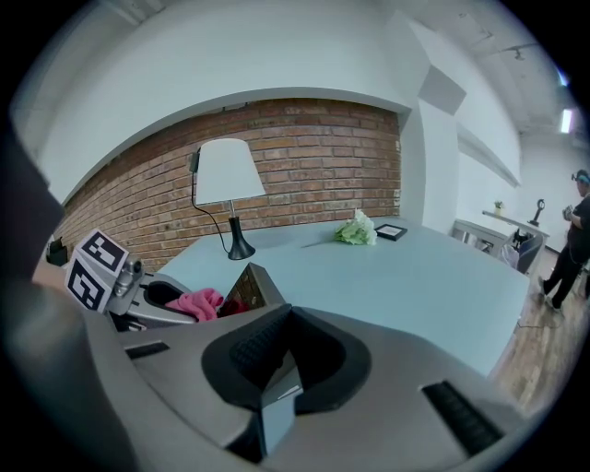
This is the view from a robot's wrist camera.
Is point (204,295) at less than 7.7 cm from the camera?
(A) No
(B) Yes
(A)
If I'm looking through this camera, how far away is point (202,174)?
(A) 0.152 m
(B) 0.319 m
(B)
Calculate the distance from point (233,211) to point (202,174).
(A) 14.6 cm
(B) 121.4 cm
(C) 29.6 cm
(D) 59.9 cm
(A)
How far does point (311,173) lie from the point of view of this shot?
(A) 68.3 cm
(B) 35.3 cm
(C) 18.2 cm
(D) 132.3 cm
(A)
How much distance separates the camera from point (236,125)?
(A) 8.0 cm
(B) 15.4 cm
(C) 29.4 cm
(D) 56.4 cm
(D)
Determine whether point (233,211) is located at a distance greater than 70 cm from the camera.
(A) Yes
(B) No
(B)
